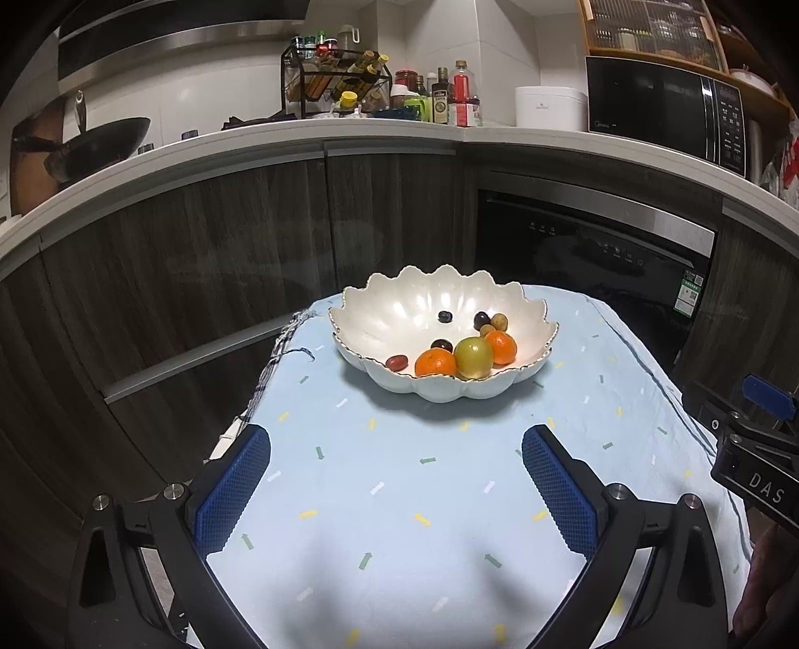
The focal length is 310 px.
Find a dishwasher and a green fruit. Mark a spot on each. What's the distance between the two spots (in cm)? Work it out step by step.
Dishwasher: at (639, 257), depth ≈ 44.0 cm
Green fruit: at (473, 352), depth ≈ 33.2 cm
Offset across the image ≈ 42.5 cm
Depth offset = 44.0 - 33.2 = 10.8 cm
Distance = √(offset across the image² + depth offset²) = √(42.5² + 10.8²) = 43.9 cm
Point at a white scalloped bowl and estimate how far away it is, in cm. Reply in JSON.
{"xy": [387, 318], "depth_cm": 45.7}
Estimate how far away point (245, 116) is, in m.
0.747
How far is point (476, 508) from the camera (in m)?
0.220
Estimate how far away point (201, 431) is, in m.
0.584
